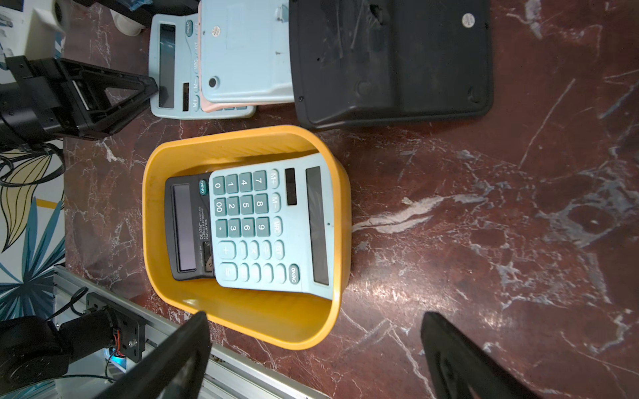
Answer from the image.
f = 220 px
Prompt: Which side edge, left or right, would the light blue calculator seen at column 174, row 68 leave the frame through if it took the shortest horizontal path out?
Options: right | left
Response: left

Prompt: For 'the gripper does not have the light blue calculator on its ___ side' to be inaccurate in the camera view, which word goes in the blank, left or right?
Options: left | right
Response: left

